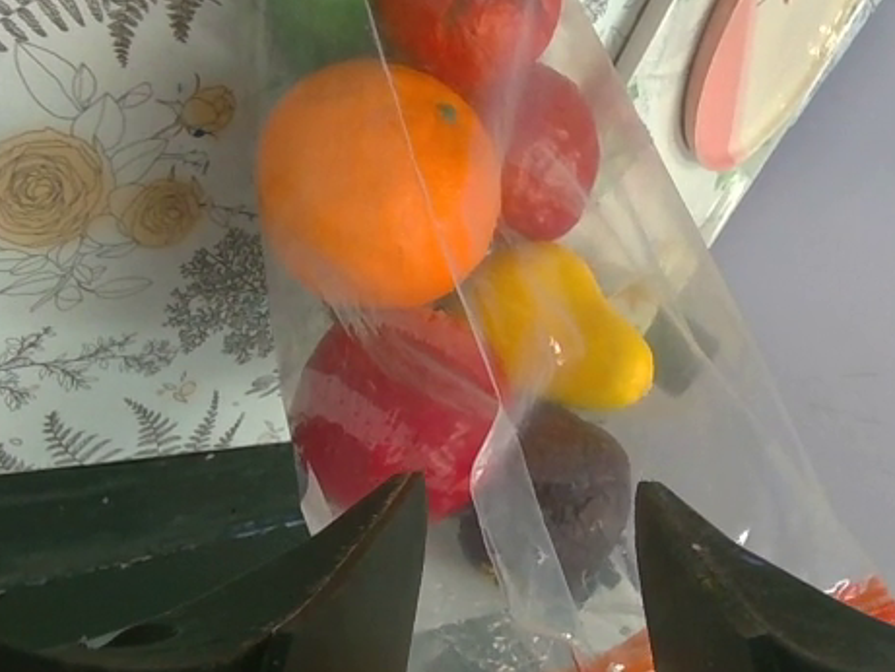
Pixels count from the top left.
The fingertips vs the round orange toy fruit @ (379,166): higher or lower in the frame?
lower
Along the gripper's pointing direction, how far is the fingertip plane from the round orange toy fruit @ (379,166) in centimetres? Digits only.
9.5
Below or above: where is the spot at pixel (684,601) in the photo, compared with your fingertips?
below
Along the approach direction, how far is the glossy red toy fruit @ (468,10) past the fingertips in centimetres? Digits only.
14.0
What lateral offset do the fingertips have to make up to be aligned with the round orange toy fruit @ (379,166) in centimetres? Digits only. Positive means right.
-4.0
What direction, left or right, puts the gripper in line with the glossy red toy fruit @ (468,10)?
left
